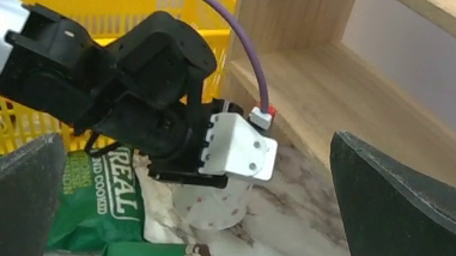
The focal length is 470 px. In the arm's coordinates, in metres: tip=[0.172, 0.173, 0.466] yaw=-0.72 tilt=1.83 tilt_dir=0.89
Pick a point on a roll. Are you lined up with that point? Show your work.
Roll: at (217, 200)
Where the gripper would land if lowered straight down: below the image
Offset right in the image ≈ 0.057 m
Offset up in the image ≈ 0.260 m
Image right, in the arm's axes = (cos(yaw), sin(yaw)) = (cos(-0.72), sin(-0.72)) = (0.752, -0.659)
Image up, in the arm's axes = (-sin(yaw), cos(yaw)) = (0.659, 0.752)
Move = offset right * image right + offset up * image up = 0.057 * (0.752, -0.659) + 0.260 * (0.659, 0.752) = (0.214, 0.158) m
New position = tip + move = (0.172, 0.173) + (0.214, 0.158) = (0.386, 0.331) m
Length of the move = sqrt(0.214^2 + 0.158^2) = 0.266 m
Lined up (within 0.02 m)? 0.266 >= 0.02, so no
